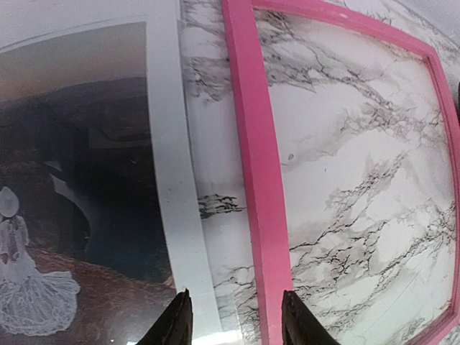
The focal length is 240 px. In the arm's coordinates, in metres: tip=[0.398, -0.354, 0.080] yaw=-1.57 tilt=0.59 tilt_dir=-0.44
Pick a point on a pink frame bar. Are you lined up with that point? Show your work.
Pink frame bar: at (254, 115)
Going straight down, the gripper lands at: (210, 265)
Error right in the image ≈ 0.031 m
Error up in the image ≈ 0.102 m
Image right, in the arm's axes = (cos(yaw), sin(yaw)) = (cos(-1.57), sin(-1.57)) = (0.001, -1.000)
Image up, in the arm's axes = (-sin(yaw), cos(yaw)) = (1.000, 0.001)
Move = error right × image right + error up × image up = 0.031 × (0.001, -1.000) + 0.102 × (1.000, 0.001) = (0.102, -0.031) m
Target = tip + move = (0.398, -0.354) + (0.102, -0.031) = (0.500, -0.385) m
Distance to move = √(0.102² + (-0.031)²) = 0.107 m
Lined up (within 0.02 m)? 0.107 ≥ 0.02, so no
